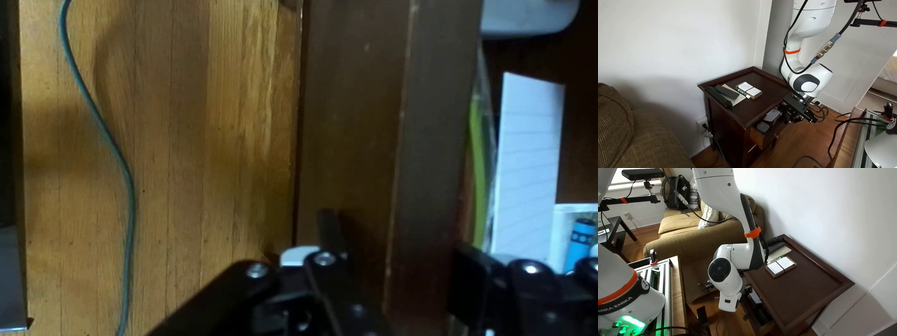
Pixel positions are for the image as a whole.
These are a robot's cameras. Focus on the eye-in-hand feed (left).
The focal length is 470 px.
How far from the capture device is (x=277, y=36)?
0.741m

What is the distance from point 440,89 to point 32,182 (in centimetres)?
70.8

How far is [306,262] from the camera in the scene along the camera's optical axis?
126 millimetres

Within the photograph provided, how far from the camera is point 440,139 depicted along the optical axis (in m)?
0.110

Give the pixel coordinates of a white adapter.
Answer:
(527,0)

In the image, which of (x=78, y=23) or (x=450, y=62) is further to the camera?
(x=78, y=23)

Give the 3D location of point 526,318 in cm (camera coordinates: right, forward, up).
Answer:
(4.6, 9.5, -3.1)

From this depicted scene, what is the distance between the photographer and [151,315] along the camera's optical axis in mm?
749

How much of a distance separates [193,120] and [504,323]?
67.2 centimetres

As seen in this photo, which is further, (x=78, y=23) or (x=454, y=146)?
(x=78, y=23)

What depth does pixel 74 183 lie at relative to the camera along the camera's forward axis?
690 millimetres

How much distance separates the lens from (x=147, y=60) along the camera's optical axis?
695mm

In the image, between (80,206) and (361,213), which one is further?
(80,206)

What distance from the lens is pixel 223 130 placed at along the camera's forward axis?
0.739 meters

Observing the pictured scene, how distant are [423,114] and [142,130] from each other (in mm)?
657

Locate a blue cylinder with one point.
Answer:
(580, 242)

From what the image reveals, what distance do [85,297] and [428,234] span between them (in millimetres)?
729

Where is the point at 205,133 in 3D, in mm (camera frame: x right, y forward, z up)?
(-148, 732, 54)

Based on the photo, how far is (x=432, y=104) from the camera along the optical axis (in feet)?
0.358
